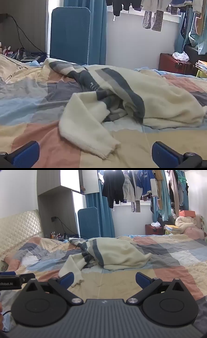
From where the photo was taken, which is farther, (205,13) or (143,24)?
(143,24)

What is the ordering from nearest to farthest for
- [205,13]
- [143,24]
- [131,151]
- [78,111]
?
[131,151] < [78,111] < [205,13] < [143,24]

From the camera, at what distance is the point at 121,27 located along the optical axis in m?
2.31

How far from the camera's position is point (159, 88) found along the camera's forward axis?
22.45 inches

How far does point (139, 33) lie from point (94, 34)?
644 mm

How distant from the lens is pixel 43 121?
0.46 m

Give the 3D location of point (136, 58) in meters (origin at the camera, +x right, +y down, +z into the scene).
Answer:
(0.490, -0.372, 2.506)

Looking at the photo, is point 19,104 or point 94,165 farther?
point 19,104

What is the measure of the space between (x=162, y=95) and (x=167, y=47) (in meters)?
2.14

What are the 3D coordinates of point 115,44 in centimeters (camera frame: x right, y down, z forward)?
(17.6, -55.8, 240.8)

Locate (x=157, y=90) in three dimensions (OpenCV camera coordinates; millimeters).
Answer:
(183, 20, 564)

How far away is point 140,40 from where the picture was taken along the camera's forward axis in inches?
94.64

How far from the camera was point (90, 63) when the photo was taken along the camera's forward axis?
2.33 metres

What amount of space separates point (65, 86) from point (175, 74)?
2.118 ft

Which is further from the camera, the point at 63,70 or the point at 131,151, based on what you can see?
the point at 63,70

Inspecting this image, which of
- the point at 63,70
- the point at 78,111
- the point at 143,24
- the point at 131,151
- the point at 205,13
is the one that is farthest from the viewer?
the point at 143,24

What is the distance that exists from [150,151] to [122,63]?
2170mm

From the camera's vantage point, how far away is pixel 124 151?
0.40 meters

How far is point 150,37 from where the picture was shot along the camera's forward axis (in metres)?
2.40

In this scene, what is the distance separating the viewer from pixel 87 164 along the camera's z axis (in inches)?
13.60

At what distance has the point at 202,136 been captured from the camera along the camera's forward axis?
464 mm

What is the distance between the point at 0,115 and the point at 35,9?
4.022ft

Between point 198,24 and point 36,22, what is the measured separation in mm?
1543
